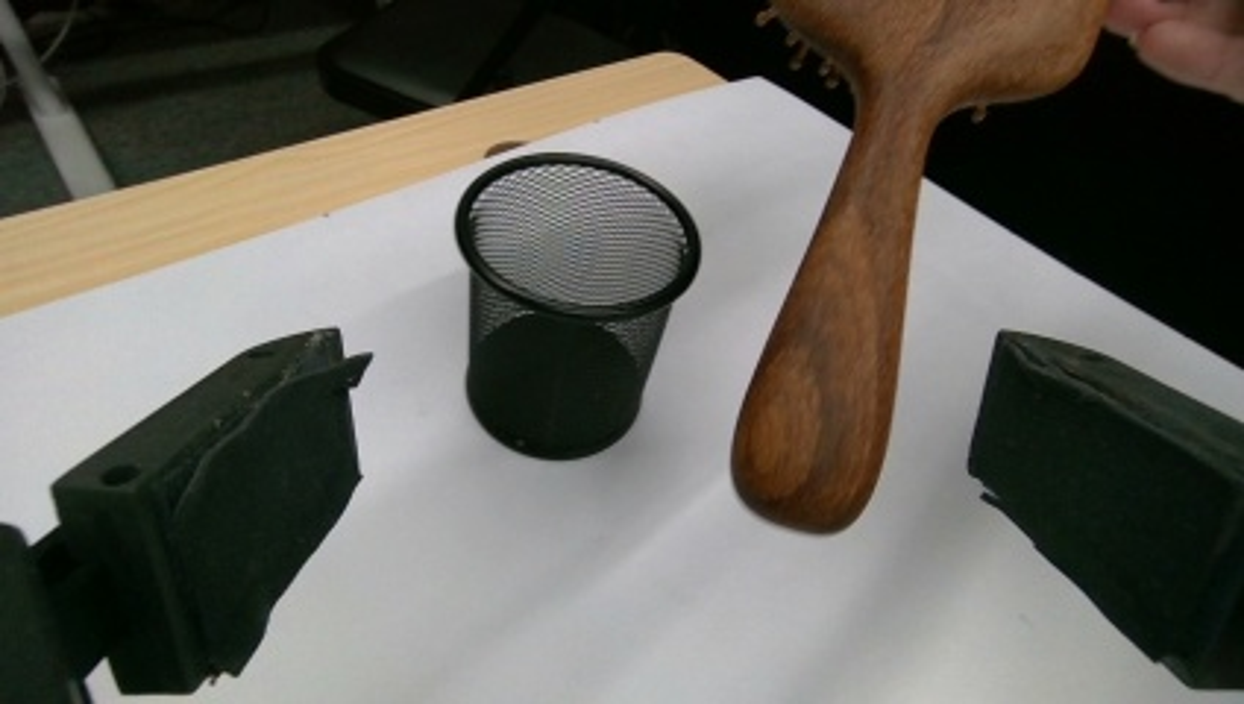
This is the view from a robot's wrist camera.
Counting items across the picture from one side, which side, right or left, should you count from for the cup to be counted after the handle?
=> Right
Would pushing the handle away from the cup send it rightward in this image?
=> Yes
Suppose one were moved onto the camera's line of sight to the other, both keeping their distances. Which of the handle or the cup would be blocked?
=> The cup
